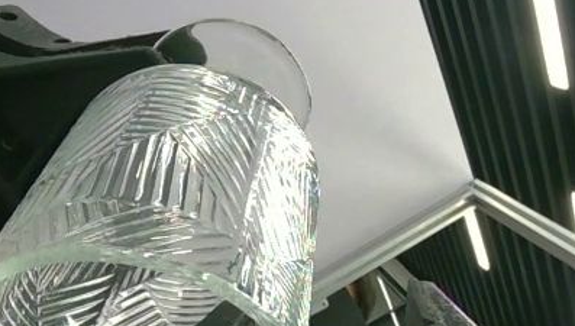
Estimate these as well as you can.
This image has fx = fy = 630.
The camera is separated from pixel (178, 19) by 31.3 inches.
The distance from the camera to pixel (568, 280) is 120.1 inches.
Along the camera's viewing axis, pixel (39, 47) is 9.8 inches out.
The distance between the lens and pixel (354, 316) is 42.4 inches.
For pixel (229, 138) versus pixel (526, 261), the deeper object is pixel (526, 261).
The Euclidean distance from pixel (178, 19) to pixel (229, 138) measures 27.0 inches.
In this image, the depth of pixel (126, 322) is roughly 5.8 inches.
